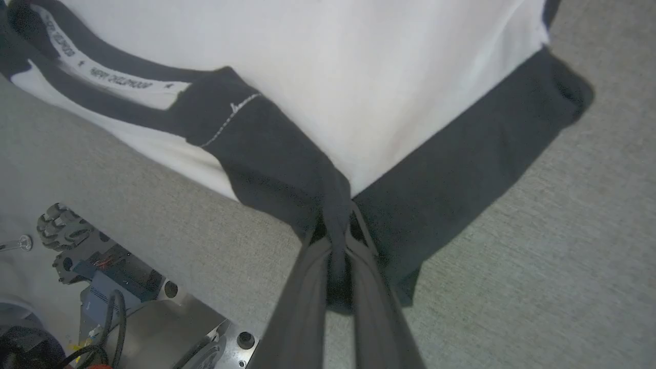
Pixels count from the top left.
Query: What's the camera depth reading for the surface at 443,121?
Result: I'd say 10.5 centimetres.
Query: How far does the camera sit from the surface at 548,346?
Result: Estimated at 9.2 centimetres.
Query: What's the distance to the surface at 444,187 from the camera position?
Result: The depth is 10.1 centimetres.
